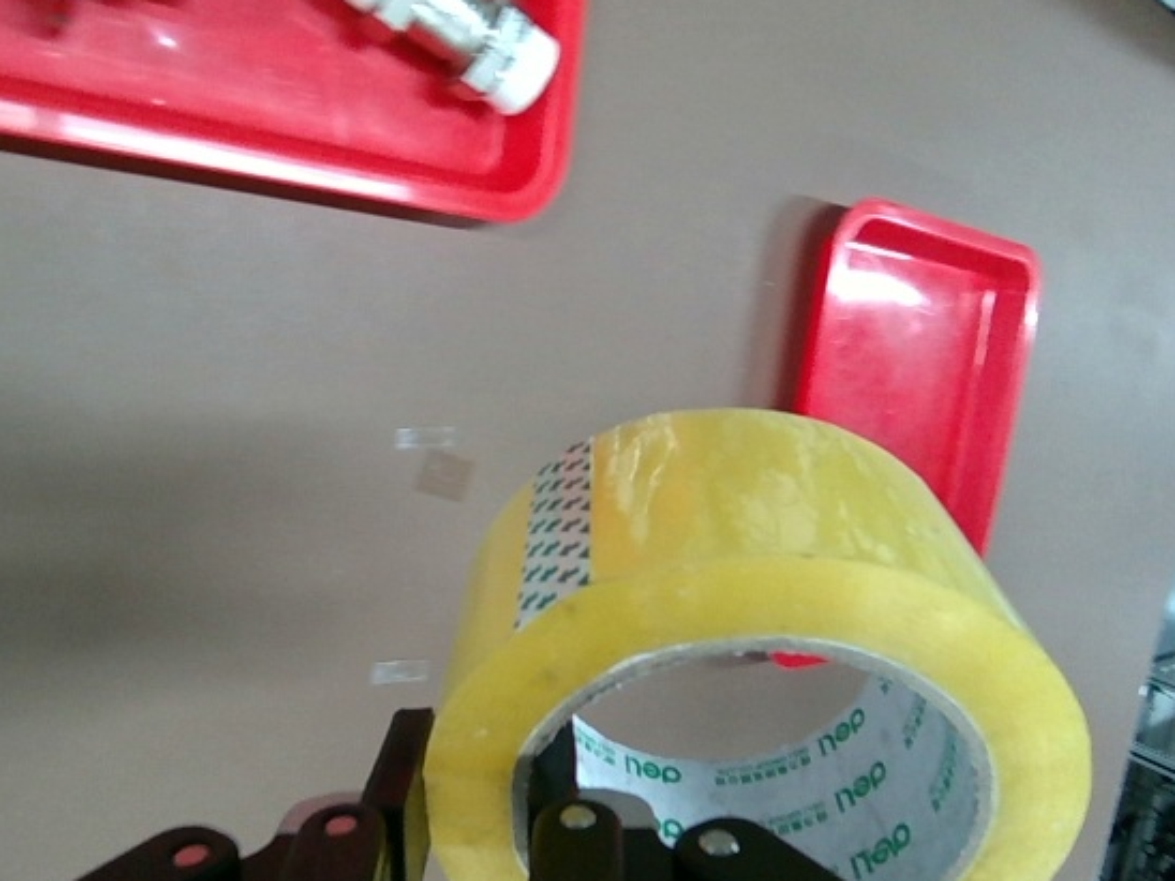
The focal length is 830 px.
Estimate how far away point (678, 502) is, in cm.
13.0
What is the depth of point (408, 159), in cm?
40.4
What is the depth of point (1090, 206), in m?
0.765
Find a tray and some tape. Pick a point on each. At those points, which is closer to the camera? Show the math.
Tray: at (254, 78), depth ≈ 35.9 cm
Tape: at (691, 534), depth ≈ 12.2 cm
Comparison: 12.2 < 35.9
Closer to the camera: tape
